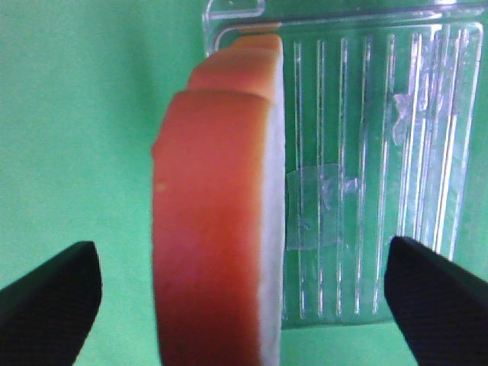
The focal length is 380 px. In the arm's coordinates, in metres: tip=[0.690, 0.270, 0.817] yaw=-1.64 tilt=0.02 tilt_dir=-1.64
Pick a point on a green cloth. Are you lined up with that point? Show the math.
Green cloth: at (92, 70)
Where the gripper would land: (237, 169)
Error right in the image ≈ -0.071 m
Error up in the image ≈ 0.049 m
Image right, in the arm's axes = (cos(yaw), sin(yaw)) = (cos(-1.64), sin(-1.64)) = (-0.069, -0.998)
Image up, in the arm's axes = (-sin(yaw), cos(yaw)) = (0.998, -0.069)
Move = error right · image right + error up · image up = -0.071 · (-0.069, -0.998) + 0.049 · (0.998, -0.069) = (0.054, 0.067) m
New position = tip + move = (0.690, 0.270) + (0.054, 0.067) = (0.744, 0.337) m
Distance to move = √(0.054² + 0.067²) = 0.086 m
Lined up (within 0.02 m)? 0.086 ≥ 0.02, so no
